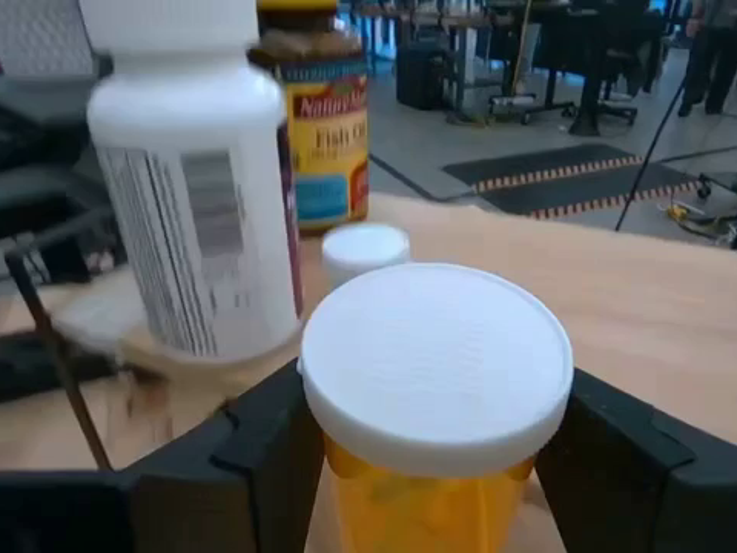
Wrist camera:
Out of the spot at pixel (496, 390) and the spot at pixel (395, 134), which one is the farther away?
[A] the spot at pixel (496, 390)
[B] the spot at pixel (395, 134)
B
I'm wondering how far the orange vial at (435, 415) is from the spot at pixel (395, 134).
[A] 6.341 meters
[B] 2.724 meters
[C] 4.156 meters
[D] 1.785 meters
C
Range to the spot at pixel (481, 37)?
[A] 4.751 meters
[B] 8.620 meters
[C] 15.638 meters
[D] 28.369 meters
A
